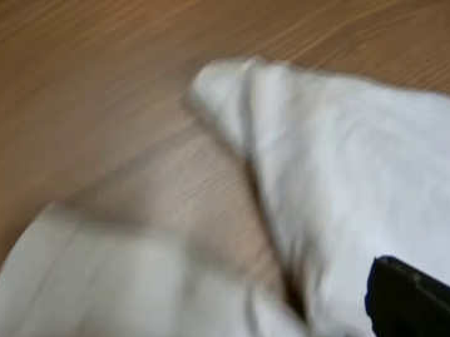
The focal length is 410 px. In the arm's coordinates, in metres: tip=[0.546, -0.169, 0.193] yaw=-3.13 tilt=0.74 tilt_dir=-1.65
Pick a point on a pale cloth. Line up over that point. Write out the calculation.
Pale cloth: at (424, 177)
Going straight down, the gripper lands at: (152, 253)
Gap right in the picture: about 0.207 m
Gap up in the picture: about 0.056 m
Picture right, in the arm's axes = (cos(yaw), sin(yaw)) = (cos(-3.13), sin(-3.13)) = (-1.000, -0.012)
Picture up, in the arm's axes = (-sin(yaw), cos(yaw)) = (0.012, -1.000)
Move = gap right * picture right + gap up * picture up = 0.207 * (-1.000, -0.012) + 0.056 * (0.012, -1.000) = (-0.206, -0.058) m
New position = tip + move = (0.546, -0.169) + (-0.206, -0.058) = (0.340, -0.227) m
Distance to move = sqrt((-0.206)^2 + (-0.058)^2) = 0.214 m
Lined up to begin with (within 0.02 m)? 0.214 >= 0.02, so no
